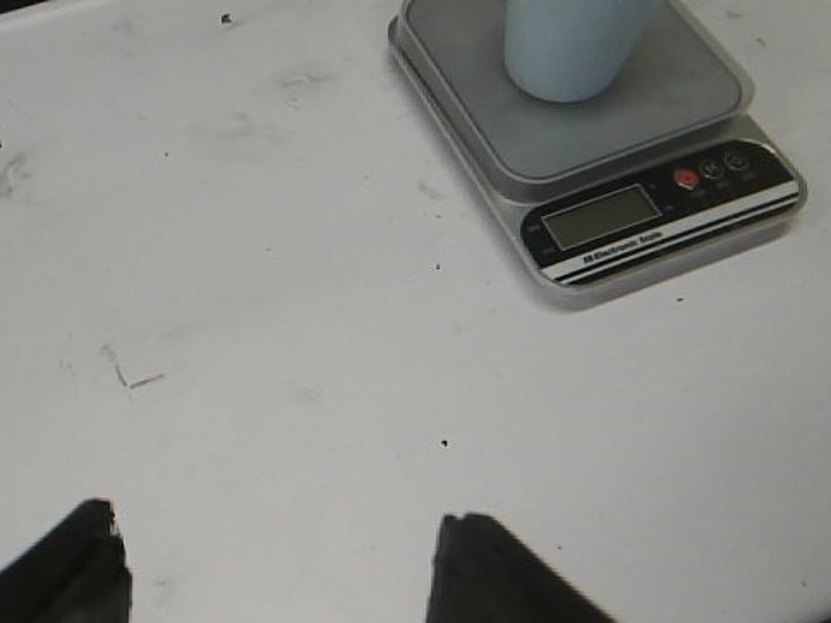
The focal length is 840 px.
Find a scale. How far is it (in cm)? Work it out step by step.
Location: (636, 215)
Edges: (481, 186), (713, 41)
Size in the image = sqrt((713 - 481)^2 + (186 - 41)^2) = 274 px
Real size ≈ 14.6 cm
Distance = focal length * real size / size in the image = 840 * 14.6 / 274 = 44.8 cm
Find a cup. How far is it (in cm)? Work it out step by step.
Location: (576, 45)
Edges: (503, 52), (630, 52)
Size in the image = 630 - 503 = 127 px
Real size ≈ 5.9 cm
Distance = focal length * real size / size in the image = 840 * 5.9 / 127 = 39.0 cm
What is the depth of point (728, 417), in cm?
38.1
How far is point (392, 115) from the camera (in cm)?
47.4
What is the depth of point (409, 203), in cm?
44.4
